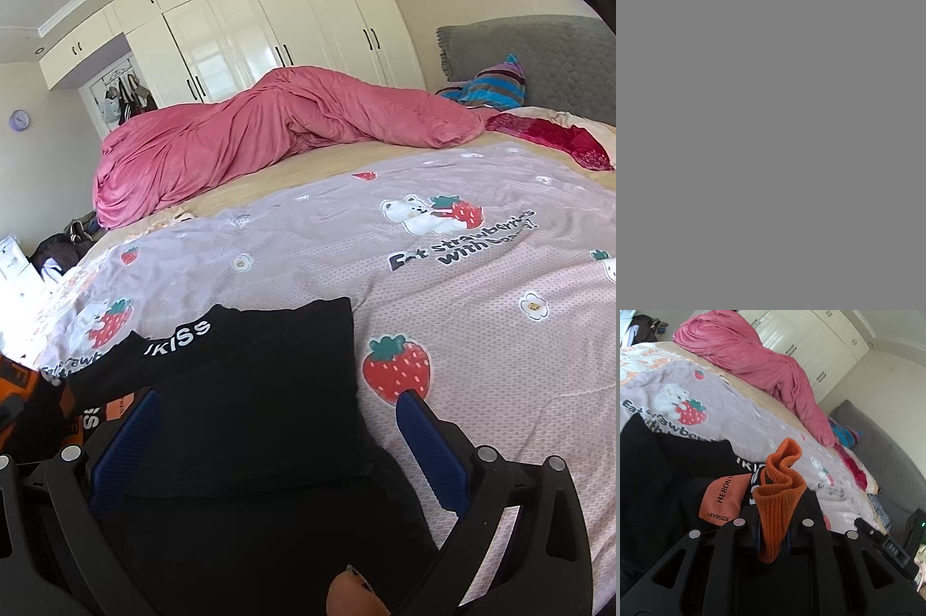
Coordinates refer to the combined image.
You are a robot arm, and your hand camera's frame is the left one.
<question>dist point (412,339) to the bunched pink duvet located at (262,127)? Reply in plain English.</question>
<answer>About 103.8 centimetres apart.</answer>
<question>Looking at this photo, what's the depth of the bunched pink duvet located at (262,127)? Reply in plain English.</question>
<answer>Close to 94.9 centimetres.</answer>
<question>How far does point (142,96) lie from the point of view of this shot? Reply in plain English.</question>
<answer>Approximately 210.7 centimetres.</answer>
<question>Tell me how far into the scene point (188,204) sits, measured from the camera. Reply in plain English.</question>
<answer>Roughly 93.2 centimetres.</answer>
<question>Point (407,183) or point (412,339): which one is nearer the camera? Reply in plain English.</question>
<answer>It's point (412,339).</answer>
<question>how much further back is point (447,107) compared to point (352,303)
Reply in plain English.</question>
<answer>Depth difference is 47.5 centimetres.</answer>
